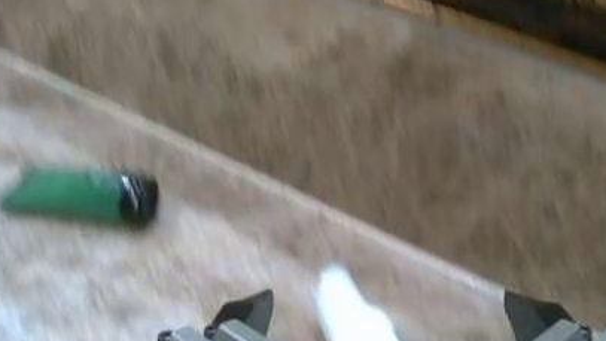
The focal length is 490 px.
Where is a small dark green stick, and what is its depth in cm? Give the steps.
Position in the image: (78, 198)
Endpoints: (9, 188), (157, 200)
Apparent size = √((157 − 9)² + (200 − 188)²) = 148 px
True size ≈ 9.9 cm
Distance = focal length × true size / apparent size = 490 × 9.9 / 148 = 32.8 cm
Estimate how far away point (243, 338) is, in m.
0.151
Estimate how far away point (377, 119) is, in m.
0.322
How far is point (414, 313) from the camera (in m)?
0.307
